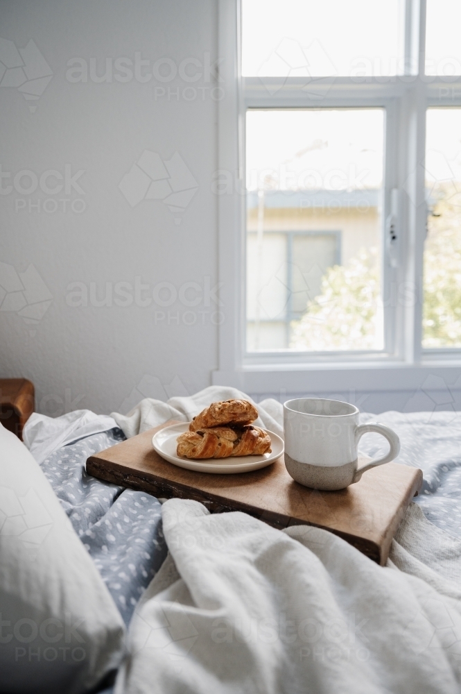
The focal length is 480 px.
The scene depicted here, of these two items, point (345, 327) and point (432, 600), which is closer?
point (432, 600)

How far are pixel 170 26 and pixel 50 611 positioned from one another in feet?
7.39

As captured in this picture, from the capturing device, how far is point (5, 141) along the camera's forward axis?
2045 mm

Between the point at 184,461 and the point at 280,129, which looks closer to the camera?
the point at 184,461

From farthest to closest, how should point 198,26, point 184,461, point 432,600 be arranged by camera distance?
point 198,26, point 184,461, point 432,600

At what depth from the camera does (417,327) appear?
223 centimetres

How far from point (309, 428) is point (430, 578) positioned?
0.24 meters

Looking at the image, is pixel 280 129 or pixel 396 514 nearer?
pixel 396 514

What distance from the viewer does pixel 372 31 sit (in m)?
2.17

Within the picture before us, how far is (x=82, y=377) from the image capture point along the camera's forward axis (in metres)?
2.17

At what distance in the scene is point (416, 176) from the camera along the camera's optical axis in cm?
218

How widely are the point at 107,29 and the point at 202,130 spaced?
567 mm

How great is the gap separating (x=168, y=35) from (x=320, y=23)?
0.68m

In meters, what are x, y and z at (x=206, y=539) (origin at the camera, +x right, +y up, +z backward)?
(-0.03, -0.24, -0.60)

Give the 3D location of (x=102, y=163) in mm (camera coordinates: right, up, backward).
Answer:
(-549, 785, -2070)

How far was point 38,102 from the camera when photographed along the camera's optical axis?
2039 millimetres

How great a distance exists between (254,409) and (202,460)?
0.12 metres

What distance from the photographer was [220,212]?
2109mm

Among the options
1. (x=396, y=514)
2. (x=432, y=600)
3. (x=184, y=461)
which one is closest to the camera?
(x=432, y=600)

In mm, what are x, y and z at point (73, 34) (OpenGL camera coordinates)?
(-655, 1306, -2023)

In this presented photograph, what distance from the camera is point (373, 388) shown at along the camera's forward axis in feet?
7.32

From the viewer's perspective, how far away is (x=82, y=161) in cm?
207

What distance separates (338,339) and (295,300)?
280 millimetres
